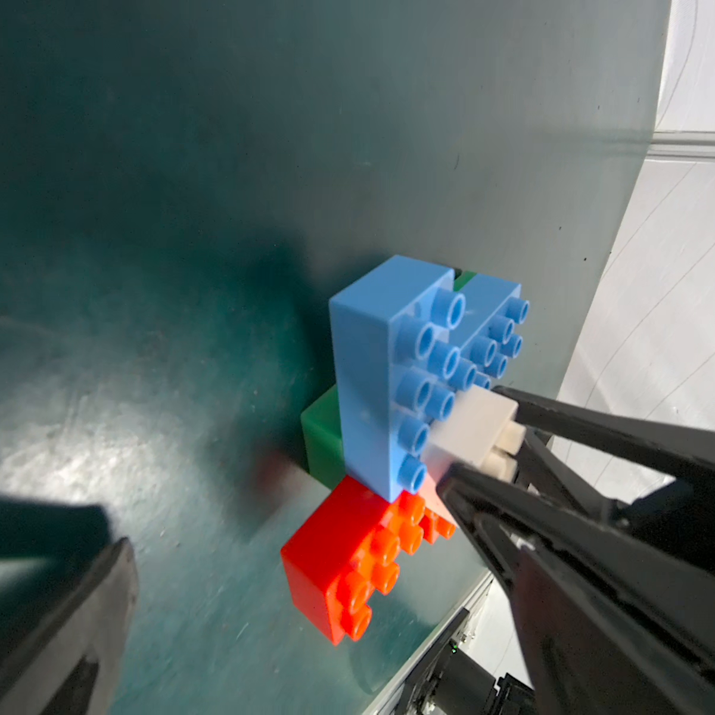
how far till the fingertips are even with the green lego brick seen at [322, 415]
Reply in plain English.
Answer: The fingertips would draw level with the green lego brick seen at [322, 415] after a forward move of 51 mm.
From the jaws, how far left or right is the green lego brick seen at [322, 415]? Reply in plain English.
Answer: The left/right displacement of the green lego brick seen at [322, 415] relative to the tool tip is 2 mm to the left.
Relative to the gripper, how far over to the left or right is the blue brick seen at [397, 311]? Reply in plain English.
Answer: The left/right displacement of the blue brick seen at [397, 311] relative to the tool tip is 17 mm to the right.
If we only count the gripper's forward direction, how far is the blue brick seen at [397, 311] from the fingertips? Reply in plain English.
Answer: The approach-axis offset between the TCP and the blue brick seen at [397, 311] is 29 mm.
